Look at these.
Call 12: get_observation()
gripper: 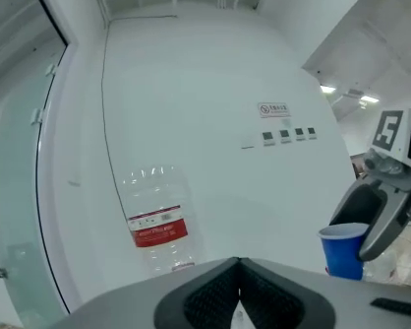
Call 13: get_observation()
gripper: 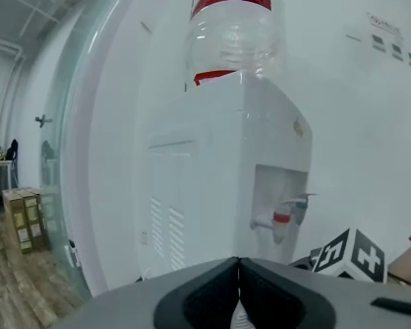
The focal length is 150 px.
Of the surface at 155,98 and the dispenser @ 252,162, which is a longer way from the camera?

the surface at 155,98

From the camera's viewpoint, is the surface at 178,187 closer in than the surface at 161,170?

yes

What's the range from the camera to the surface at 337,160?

approximately 41.6 centimeters

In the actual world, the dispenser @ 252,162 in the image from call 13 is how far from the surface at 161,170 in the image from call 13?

approximately 17.4 centimeters

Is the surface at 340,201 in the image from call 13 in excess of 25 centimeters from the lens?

yes

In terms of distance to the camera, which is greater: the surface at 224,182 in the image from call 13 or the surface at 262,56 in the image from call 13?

the surface at 262,56 in the image from call 13

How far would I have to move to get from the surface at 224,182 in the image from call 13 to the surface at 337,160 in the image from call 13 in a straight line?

approximately 53.2 centimeters

